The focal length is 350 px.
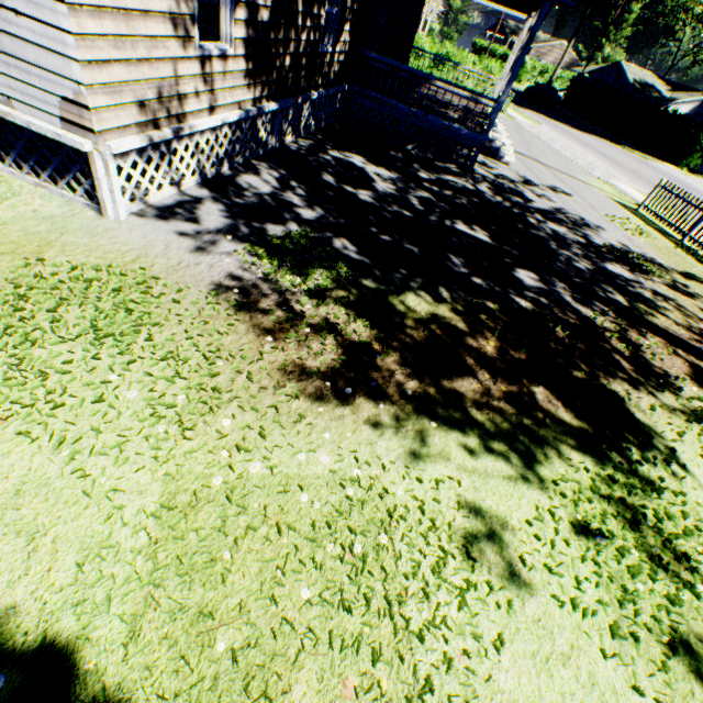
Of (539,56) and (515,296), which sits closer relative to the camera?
(515,296)

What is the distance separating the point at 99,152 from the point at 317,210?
3.71 m

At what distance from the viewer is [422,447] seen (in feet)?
12.8

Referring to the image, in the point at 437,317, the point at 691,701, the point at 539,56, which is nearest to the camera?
the point at 691,701

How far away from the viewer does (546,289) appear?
292 inches

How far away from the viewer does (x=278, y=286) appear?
201 inches

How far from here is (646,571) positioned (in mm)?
3562

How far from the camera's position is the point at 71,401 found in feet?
10.7

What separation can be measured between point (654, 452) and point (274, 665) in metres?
5.32

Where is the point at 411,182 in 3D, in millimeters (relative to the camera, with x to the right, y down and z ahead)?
(1683, -4741, 9883)

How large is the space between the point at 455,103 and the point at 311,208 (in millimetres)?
12761

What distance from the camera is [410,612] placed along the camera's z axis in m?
2.80

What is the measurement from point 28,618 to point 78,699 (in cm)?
60

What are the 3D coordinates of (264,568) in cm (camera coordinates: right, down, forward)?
(-68, 170, 275)

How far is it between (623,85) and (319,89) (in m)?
55.7

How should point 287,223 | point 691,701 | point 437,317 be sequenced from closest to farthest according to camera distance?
point 691,701 < point 437,317 < point 287,223

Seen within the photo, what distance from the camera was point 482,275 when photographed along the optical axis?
7.12m

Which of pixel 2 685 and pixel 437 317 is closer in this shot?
pixel 2 685

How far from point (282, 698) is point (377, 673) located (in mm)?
663

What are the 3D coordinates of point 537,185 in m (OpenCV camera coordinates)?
(7.11, -6.35, 13.41)

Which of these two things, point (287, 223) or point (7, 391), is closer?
point (7, 391)

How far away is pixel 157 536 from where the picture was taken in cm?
272

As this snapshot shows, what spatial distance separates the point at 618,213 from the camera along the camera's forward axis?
13.6 metres
